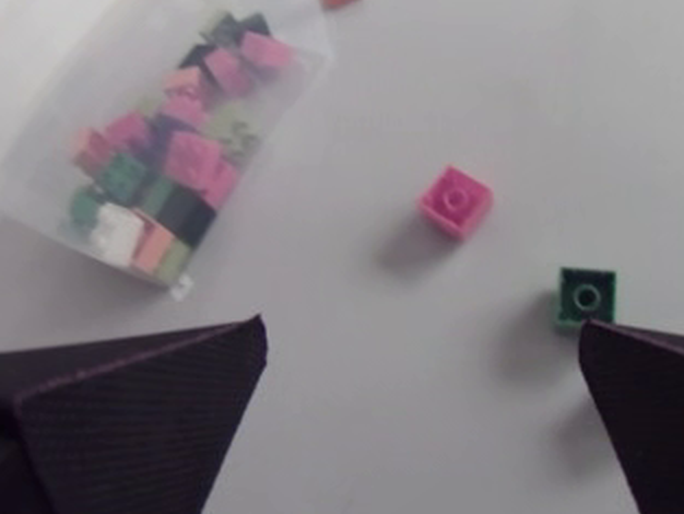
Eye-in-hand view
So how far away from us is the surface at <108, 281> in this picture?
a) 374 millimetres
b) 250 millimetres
a
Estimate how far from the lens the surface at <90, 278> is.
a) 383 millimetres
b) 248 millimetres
a
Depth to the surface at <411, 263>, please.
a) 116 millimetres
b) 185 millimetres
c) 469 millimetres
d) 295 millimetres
d
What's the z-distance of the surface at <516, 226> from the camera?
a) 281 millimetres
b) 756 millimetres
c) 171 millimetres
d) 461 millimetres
a
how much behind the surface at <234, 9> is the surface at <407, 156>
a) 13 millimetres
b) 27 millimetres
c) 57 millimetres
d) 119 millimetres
c
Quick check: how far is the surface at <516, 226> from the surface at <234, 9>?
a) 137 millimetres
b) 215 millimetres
b
